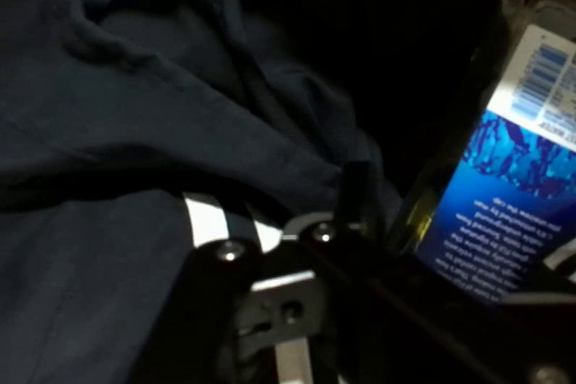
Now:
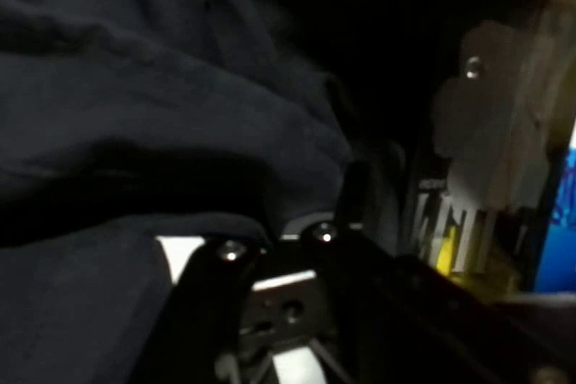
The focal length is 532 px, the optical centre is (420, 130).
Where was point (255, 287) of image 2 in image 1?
on the gripper
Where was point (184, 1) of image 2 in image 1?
[202, 18]
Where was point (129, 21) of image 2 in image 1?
[163, 30]
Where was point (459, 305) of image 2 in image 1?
on the gripper
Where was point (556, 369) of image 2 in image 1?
on the gripper
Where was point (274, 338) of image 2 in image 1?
on the gripper
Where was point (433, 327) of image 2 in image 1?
on the gripper
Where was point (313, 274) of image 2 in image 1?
on the gripper
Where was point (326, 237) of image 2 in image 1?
on the gripper
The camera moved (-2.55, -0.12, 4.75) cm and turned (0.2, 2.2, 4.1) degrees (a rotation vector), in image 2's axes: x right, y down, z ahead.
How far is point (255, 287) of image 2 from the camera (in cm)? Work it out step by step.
Same point in image 1: it moves with the camera, so can't triangulate
Estimated depth ≈ 10.6 cm
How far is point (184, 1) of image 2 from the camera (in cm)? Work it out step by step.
Same point in image 1: (202, 18)
Lens distortion: small
Without the rotation = (202, 18) rotated by (-0.2, -2.2, -4.1) degrees = (170, 35)
Shift in y = 35 − 1 = 34 px
Pixels from centre = 35 − 130 = -95 px
Depth = (focal length × move down − pixels from centre × move ahead) / shift = (532 × (-0.12) − (-95) × 4.75) / 34 = (-63.84 − (-451.25)) / 34 = 387.41 / 34 = 11.4 cm
